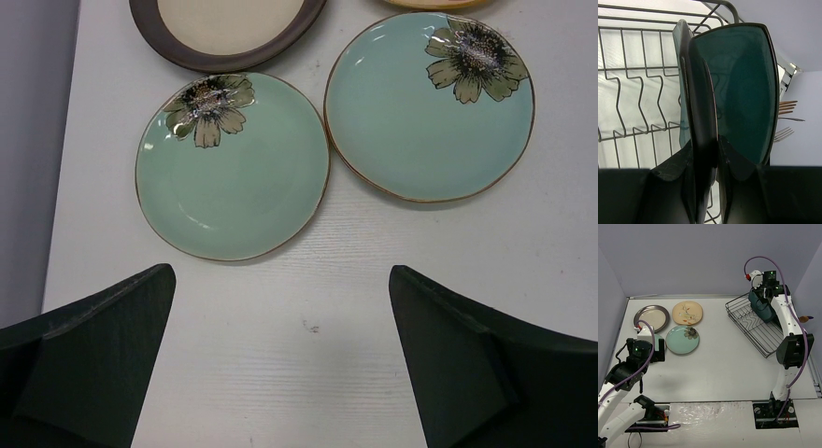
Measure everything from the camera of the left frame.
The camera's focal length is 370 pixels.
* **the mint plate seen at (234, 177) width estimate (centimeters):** 20
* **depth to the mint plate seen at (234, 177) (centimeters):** 37
